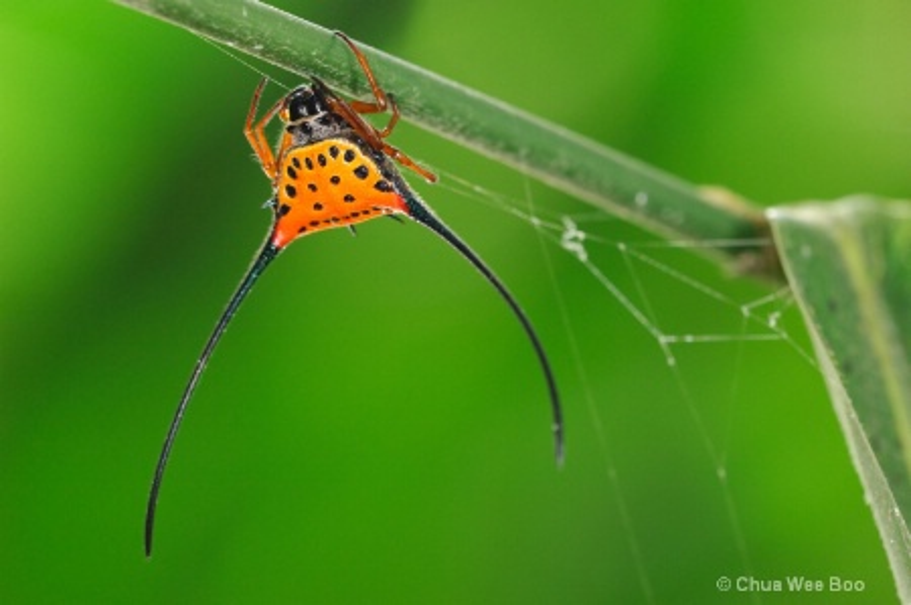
**How far away from the viewer does the spider sit?**
10.9 centimetres, roughly.

**What is the depth value of point (480, 415)?**
About 13.9 centimetres.

**What is the depth value of point (733, 440)?**
Approximately 14.2 centimetres.

**What distance is point (788, 229) from the camera at?**
It's about 11.4 centimetres away.

**Give me the depth of point (407, 310).**
Around 14.2 centimetres.

